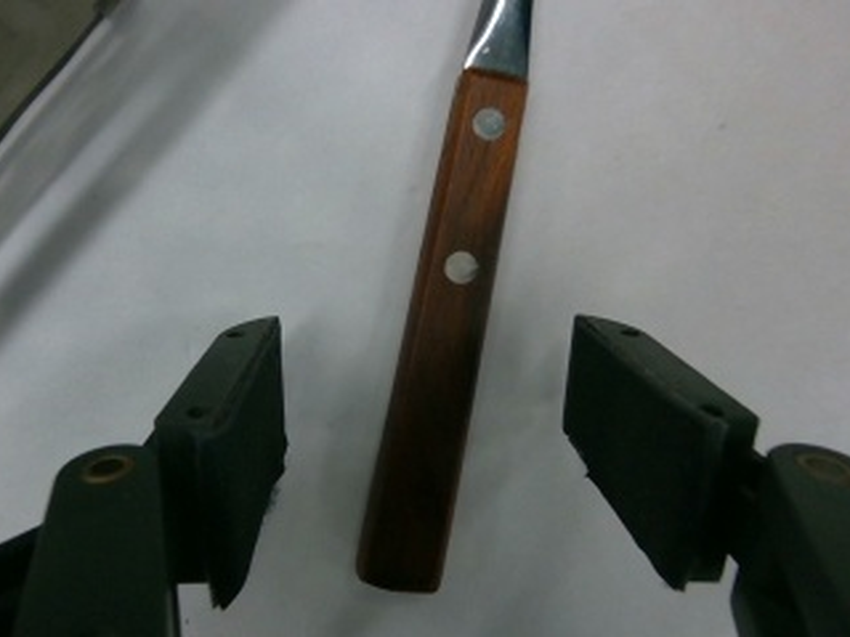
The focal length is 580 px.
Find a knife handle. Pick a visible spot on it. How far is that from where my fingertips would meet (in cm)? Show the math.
Where the fingertips would meet: at (431, 352), depth ≈ 11.2 cm
Knife handle: at (402, 556), depth ≈ 10.1 cm
Ahead = object depth − fingertip depth = 10.1 − 11.2 = -1.1 cm
Right of the fingertips ≈ -0.6 cm
Down from the fingertips ≈ 3.5 cm
Distance = √(ahead² + right² + down²) = √((-1.1)² + (-0.6)² + 3.5²) = 3.7 cm
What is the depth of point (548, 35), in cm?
11.3
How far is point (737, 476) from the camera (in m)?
0.064
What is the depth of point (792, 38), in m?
0.114
